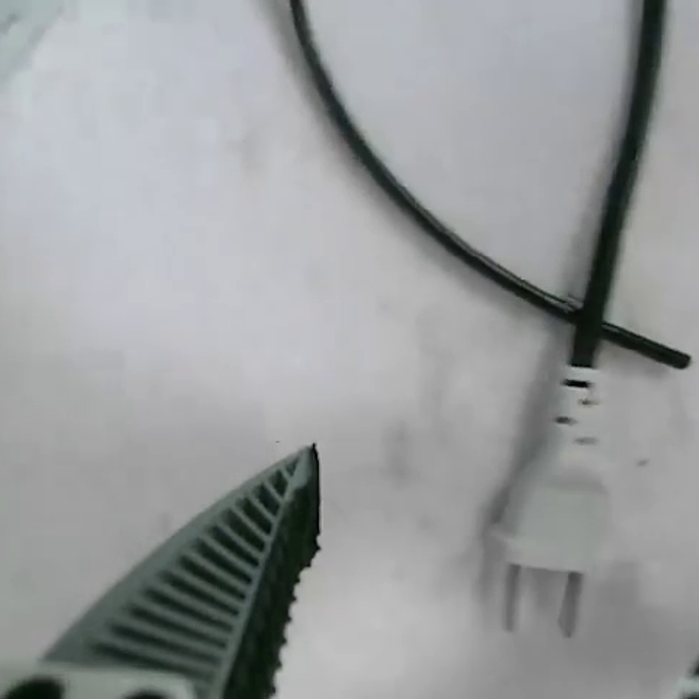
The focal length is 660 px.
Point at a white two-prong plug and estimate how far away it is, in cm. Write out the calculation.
Pixel: (557, 513)
Opposite edges: (511, 485), (607, 517)
Span in the image = sqrt((607 - 511)**2 + (517 - 485)**2) = 101 px
Real span ~ 2.1 cm
Depth = focal length * real span / span in the image = 660 * 2.1 / 101 = 13.7 cm
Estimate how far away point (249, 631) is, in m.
0.088
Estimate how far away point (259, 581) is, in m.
0.094
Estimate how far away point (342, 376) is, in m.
0.140
